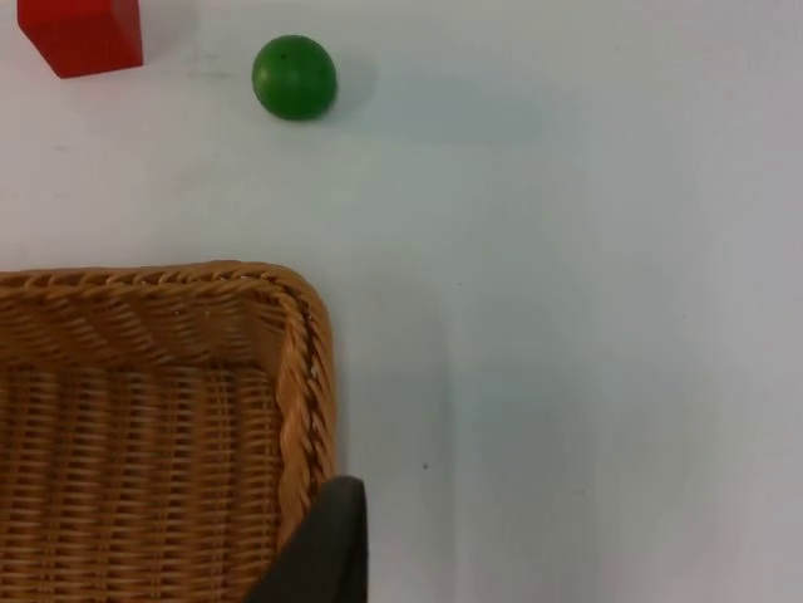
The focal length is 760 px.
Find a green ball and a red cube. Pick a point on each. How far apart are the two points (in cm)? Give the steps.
Green ball: at (295, 77), depth ≈ 40.2 cm
Red cube: at (80, 35), depth ≈ 41.5 cm
Offset in the image plane ≈ 12.0 cm
Depth offset = 41.5 - 40.2 = 1.3 cm
Distance = √(offset in the image plane² + depth offset²) = √(12.0² + 1.3²) = 12.1 cm
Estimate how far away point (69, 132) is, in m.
0.435
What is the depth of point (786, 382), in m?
0.371
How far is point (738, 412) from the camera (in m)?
0.367
